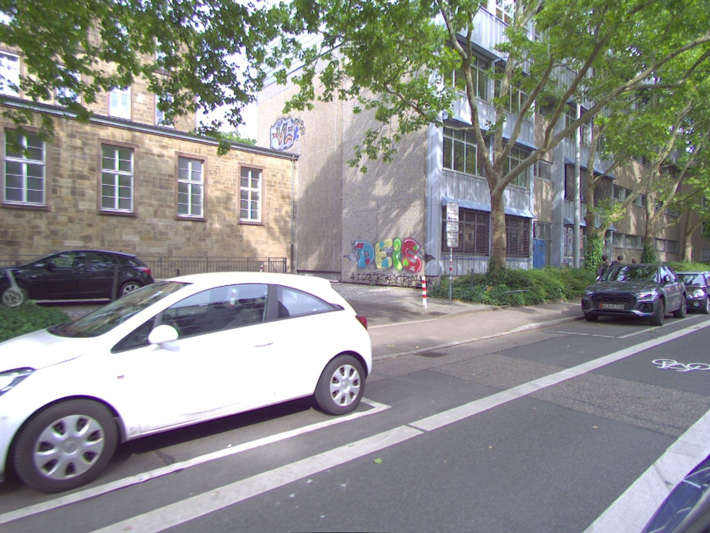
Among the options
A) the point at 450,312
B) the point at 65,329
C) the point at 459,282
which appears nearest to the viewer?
the point at 65,329

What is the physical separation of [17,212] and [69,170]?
2.68 meters

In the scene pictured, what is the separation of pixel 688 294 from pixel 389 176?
12.6 metres

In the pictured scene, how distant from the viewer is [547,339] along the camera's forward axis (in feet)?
30.8

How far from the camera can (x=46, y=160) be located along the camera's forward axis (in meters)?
18.7

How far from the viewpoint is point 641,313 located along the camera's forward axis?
1181 cm

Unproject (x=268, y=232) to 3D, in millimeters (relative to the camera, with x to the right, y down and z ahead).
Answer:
(-5171, -1996, 26200)

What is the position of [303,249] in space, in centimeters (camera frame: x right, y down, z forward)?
(-321, -101, 2716)

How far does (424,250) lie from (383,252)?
255 centimetres

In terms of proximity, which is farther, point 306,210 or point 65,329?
point 306,210

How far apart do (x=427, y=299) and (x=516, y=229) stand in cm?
1180

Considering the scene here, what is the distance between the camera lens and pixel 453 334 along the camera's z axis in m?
9.98

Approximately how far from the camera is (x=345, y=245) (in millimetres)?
24176

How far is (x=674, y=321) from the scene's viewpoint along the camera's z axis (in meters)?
12.2

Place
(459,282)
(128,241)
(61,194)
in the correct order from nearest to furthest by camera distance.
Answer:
(459,282) < (61,194) < (128,241)

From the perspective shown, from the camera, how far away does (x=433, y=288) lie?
16445 millimetres

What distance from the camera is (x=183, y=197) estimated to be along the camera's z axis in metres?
23.2

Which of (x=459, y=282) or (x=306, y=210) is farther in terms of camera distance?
(x=306, y=210)

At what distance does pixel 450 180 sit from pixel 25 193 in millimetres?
18534

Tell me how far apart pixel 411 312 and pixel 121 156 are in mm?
16789

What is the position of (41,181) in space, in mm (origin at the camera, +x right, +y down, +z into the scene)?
(-13664, -3564, 18804)

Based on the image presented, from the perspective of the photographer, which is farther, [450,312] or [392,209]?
[392,209]

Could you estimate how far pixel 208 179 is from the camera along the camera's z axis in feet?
77.5
